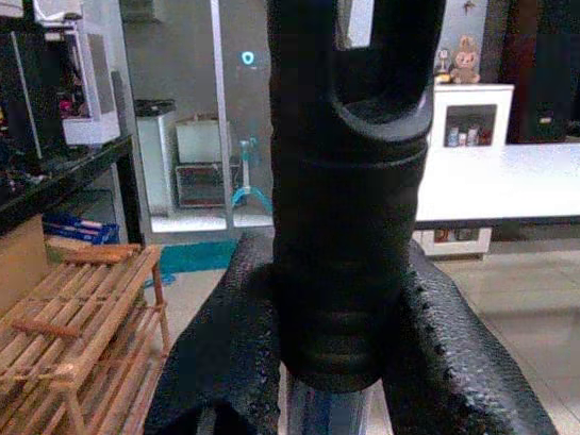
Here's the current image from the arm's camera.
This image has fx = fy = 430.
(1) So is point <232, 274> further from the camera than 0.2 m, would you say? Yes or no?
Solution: No.
